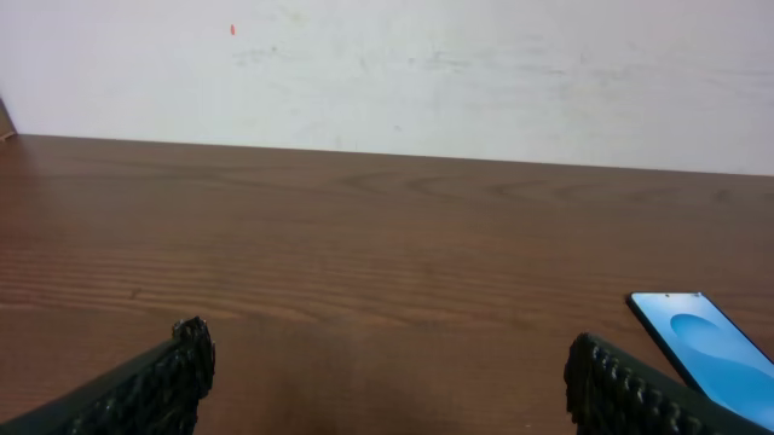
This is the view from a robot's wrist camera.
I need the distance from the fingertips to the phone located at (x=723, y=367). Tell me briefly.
Looks like 33.0 cm.
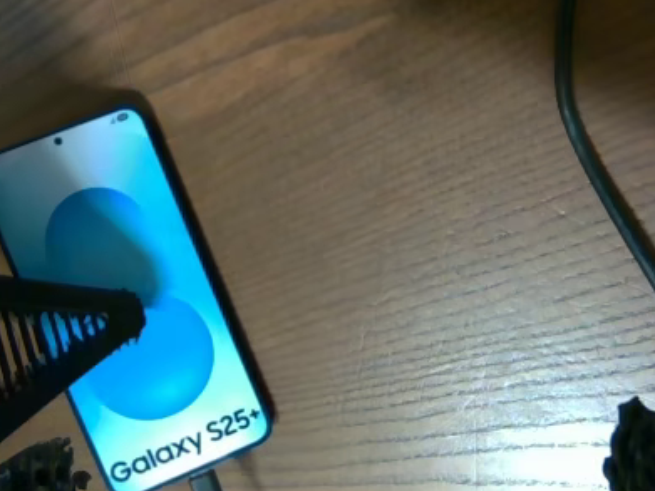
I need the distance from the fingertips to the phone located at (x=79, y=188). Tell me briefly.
Looks like 18.9 cm.
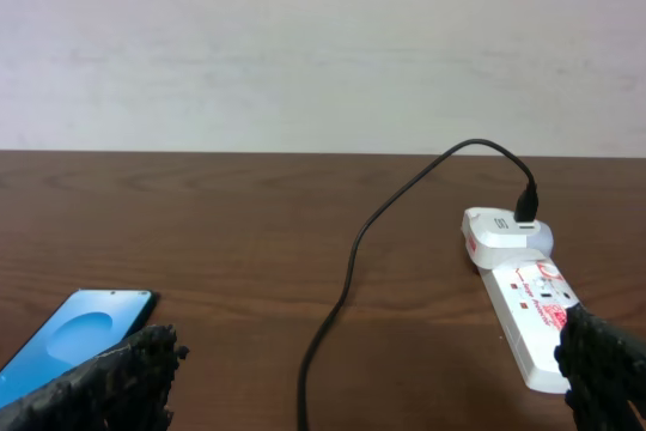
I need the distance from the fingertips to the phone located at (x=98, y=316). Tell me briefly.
Looks like 30.3 cm.
